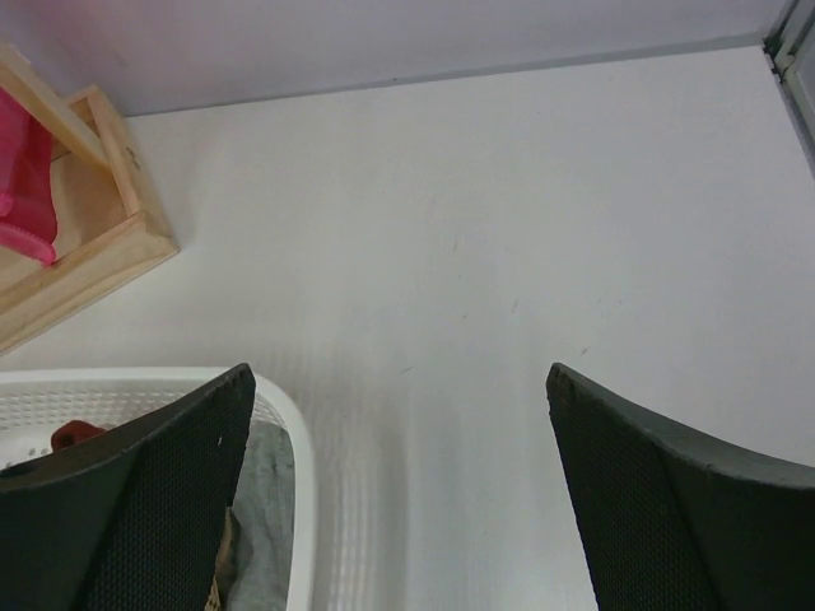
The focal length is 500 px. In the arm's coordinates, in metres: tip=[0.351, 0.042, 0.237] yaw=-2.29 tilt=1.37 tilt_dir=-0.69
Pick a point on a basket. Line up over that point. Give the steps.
Basket: at (106, 397)
Where the gripper would land: (459, 489)
Error right in the picture ~ -0.246 m
Error up in the picture ~ 0.062 m
Picture right, in the arm's axes = (cos(yaw), sin(yaw)) = (cos(-2.29), sin(-2.29)) = (-0.659, -0.752)
Picture up, in the arm's axes = (-sin(yaw), cos(yaw)) = (0.752, -0.659)
Move = error right * picture right + error up * picture up = -0.246 * (-0.659, -0.752) + 0.062 * (0.752, -0.659) = (0.209, 0.144) m
Target = tip + move = (0.351, 0.042) + (0.209, 0.144) = (0.560, 0.186) m
Length of the move = sqrt(0.209**2 + 0.144**2) = 0.254 m
Lined up before the move (within 0.02 m)? 0.254 >= 0.02, so no
